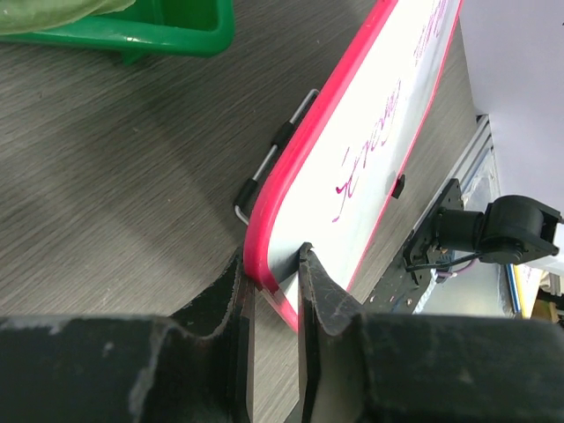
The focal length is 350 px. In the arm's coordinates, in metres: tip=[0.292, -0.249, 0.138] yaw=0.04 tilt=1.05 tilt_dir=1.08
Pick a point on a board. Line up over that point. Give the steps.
Board: pixel (326, 193)
Where the gripper would land: (157, 234)
Offset right in the image: about 0.017 m
Offset up in the image: about 0.026 m
Image right, in the arm's axes = (cos(yaw), sin(yaw)) = (cos(0.04), sin(0.04)) = (0.999, 0.040)
Image up, in the arm's axes = (-sin(yaw), cos(yaw)) = (-0.040, 0.999)
Move = offset right * image right + offset up * image up = 0.017 * (0.999, 0.040) + 0.026 * (-0.040, 0.999) = (0.016, 0.027) m
Target = tip + move = (0.292, -0.249) + (0.016, 0.027) = (0.308, -0.222) m
Distance to move = sqrt(0.016^2 + 0.027^2) = 0.031 m
Lined up to begin with (within 0.02 m)? 0.031 >= 0.02, so no
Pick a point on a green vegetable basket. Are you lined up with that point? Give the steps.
Green vegetable basket: pixel (153, 26)
Where the gripper would land: (157, 234)
Offset right in the image: about -0.029 m
Offset up in the image: about 0.109 m
Image right, in the arm's axes = (cos(yaw), sin(yaw)) = (cos(0.04), sin(0.04)) = (0.999, 0.040)
Image up, in the arm's axes = (-sin(yaw), cos(yaw)) = (-0.040, 0.999)
Move = offset right * image right + offset up * image up = -0.029 * (0.999, 0.040) + 0.109 * (-0.040, 0.999) = (-0.033, 0.108) m
Target = tip + move = (0.292, -0.249) + (-0.033, 0.108) = (0.259, -0.141) m
Distance to move = sqrt((-0.033)^2 + 0.108^2) = 0.113 m
Lined up (within 0.02 m)? 0.113 >= 0.02, so no
